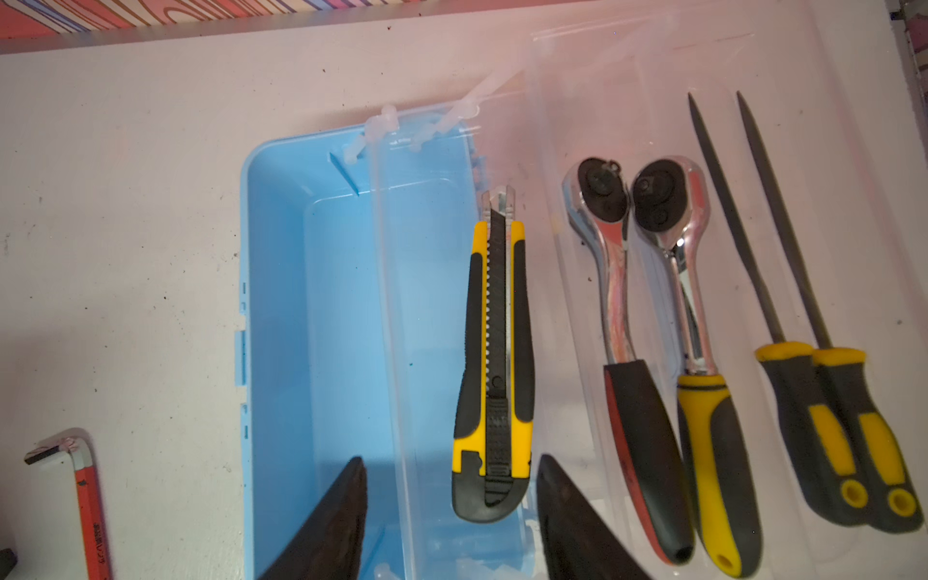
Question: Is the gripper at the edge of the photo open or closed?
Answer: The gripper is open.

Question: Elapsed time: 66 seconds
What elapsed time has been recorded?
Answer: 66 seconds

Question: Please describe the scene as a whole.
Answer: Several hand tools, including a utility knife, two ratchets and two slender pointed tools, lie in and around plastic containers on a pale surface. One container is light blue and another is clear. A red tool with a bent metal end lies to the left, and two dark gripper fingers are visible at the bottom.

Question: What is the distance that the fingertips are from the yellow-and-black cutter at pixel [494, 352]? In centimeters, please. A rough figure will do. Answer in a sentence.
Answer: Distance from the claw tips to the yellow-and-black cutter at pixel [494, 352] is estimated at 8 cm.

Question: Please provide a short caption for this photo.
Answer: Hand tools and plastic containers on a pale surface

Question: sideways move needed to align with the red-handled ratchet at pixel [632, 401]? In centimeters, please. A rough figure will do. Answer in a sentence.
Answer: The left/right gap between the gripper fingers and the red-handled ratchet at pixel [632, 401] measures 7 cm to the right.

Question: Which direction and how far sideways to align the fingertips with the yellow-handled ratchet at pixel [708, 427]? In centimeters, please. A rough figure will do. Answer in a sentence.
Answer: Laterally, the yellow-handled ratchet at pixel [708, 427] lies away from the gripper tips by 10 cm to the right.

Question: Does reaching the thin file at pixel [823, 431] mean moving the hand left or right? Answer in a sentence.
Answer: To bring the tool in line with the thin file at pixel [823, 431], nudge it right.

